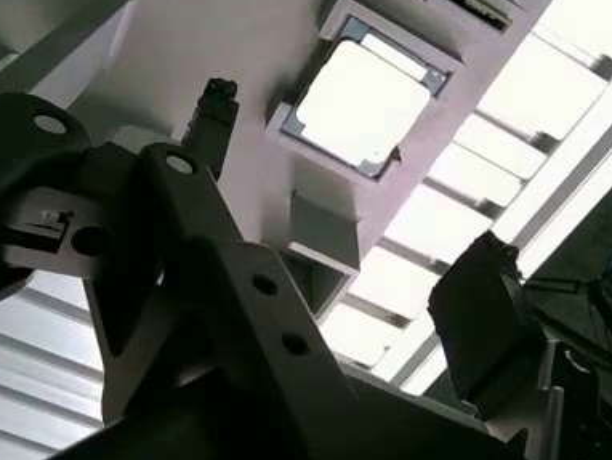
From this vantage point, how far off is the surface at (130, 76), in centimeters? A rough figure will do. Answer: 26 cm
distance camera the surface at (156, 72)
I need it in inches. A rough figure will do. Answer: 10 in
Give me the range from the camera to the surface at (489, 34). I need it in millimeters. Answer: 229 mm
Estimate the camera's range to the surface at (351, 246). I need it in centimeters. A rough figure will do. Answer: 28 cm
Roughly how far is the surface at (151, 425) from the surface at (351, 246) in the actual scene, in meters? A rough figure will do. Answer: 0.22 m
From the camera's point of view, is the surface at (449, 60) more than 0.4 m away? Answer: No
